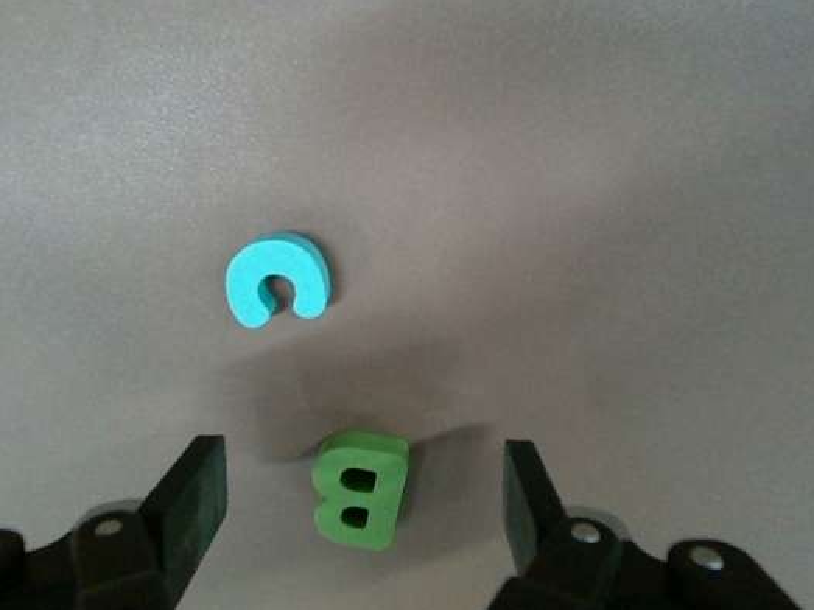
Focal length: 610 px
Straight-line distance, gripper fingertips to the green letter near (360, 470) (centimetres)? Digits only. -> 0.4
